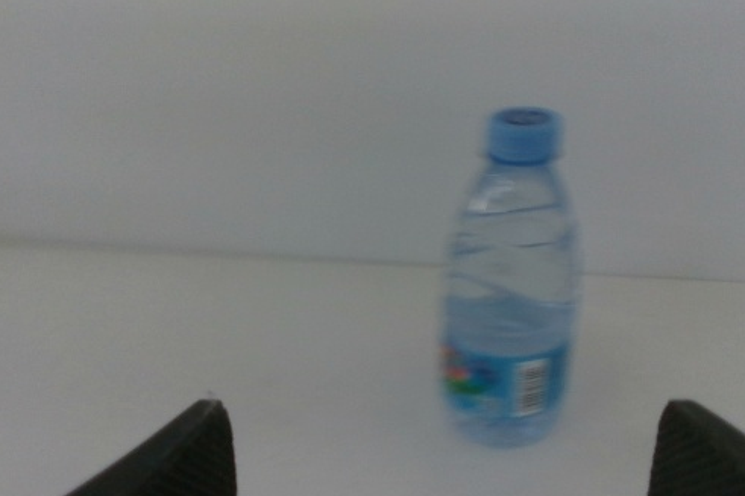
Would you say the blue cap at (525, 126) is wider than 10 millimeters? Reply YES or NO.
YES
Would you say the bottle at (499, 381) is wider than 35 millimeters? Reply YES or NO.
YES
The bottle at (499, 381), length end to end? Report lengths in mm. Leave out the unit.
170
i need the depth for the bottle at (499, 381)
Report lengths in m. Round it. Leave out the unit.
0.34
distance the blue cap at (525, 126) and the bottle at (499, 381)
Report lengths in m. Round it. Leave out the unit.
0.12
